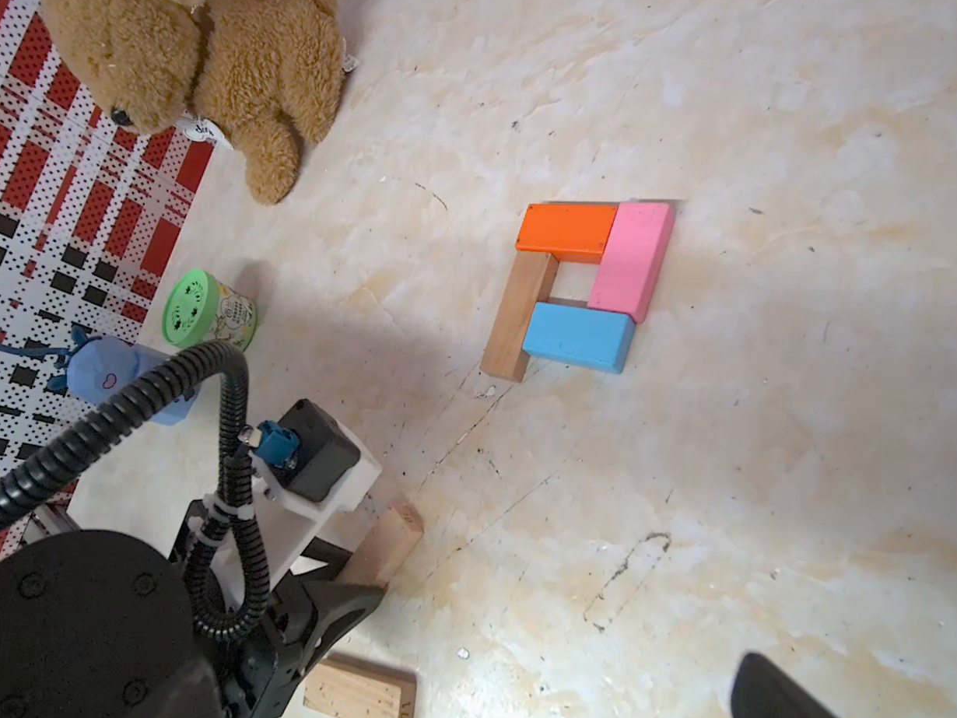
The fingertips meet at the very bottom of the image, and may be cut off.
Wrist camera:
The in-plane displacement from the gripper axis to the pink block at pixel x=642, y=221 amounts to 9.6 centimeters right and 4.1 centimeters up.
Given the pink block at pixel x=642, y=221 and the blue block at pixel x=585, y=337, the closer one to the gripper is the blue block.
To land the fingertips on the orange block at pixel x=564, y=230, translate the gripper 5.8 centimeters right, 3.2 centimeters up and 26.1 centimeters forward.
